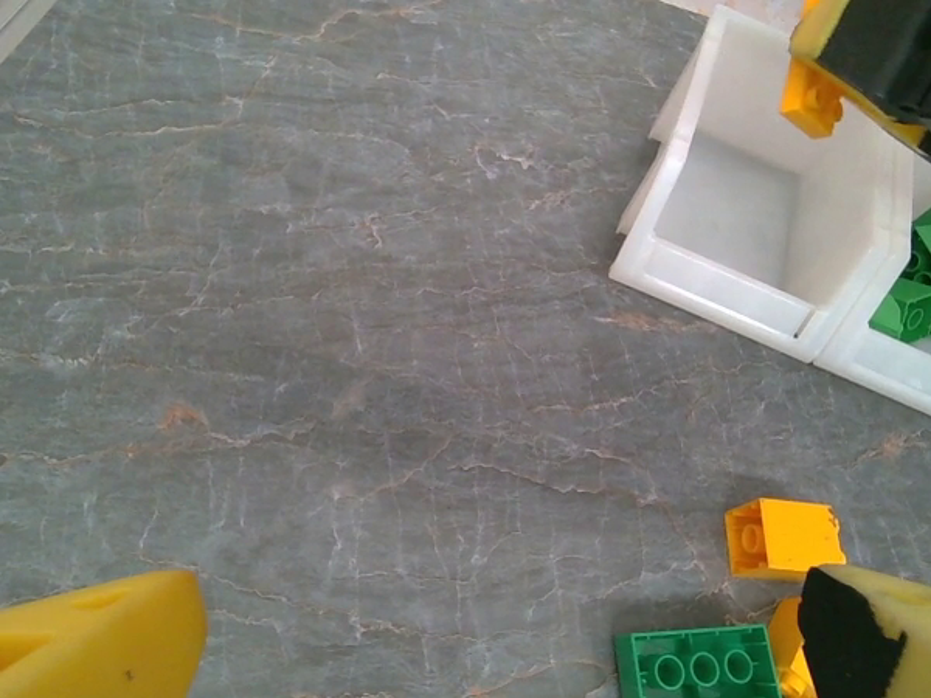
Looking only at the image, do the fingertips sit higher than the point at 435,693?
Yes
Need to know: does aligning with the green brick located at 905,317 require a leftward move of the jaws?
No
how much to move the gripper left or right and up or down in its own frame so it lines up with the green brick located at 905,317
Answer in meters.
0.242 m right, then 0.054 m down
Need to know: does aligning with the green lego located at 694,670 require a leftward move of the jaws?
No
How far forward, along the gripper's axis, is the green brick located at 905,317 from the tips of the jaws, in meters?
0.273 m
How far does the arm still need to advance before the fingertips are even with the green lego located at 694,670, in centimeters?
11.2 cm
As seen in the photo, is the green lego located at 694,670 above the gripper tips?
No
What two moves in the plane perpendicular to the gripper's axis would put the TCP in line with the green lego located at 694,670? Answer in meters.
0.086 m right, then 0.158 m down
